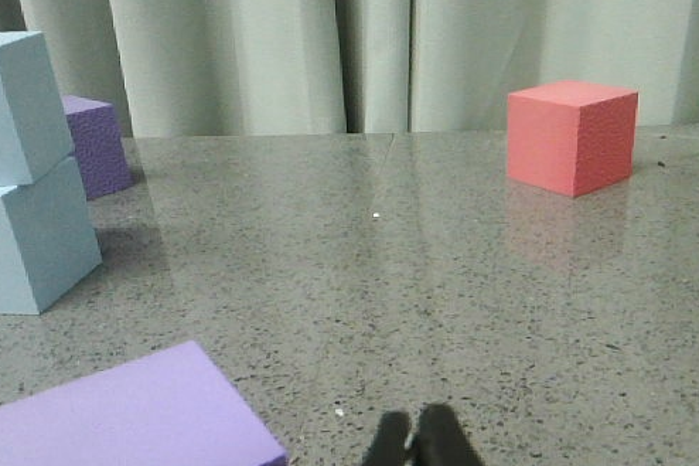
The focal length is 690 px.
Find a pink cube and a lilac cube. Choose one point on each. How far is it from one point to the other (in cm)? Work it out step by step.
Pink cube: at (569, 128), depth ≈ 44.1 cm
Lilac cube: at (98, 152), depth ≈ 48.6 cm
Gap in the image plane ≈ 31.7 cm
Depth gap = 48.6 - 44.1 = 4.5 cm
Straight-line distance = √(gap in the image plane² + depth gap²) = √(31.7² + 4.5²) = 32.0 cm
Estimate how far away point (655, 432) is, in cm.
24.4
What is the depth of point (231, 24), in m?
0.61
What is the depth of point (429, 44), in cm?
59.1
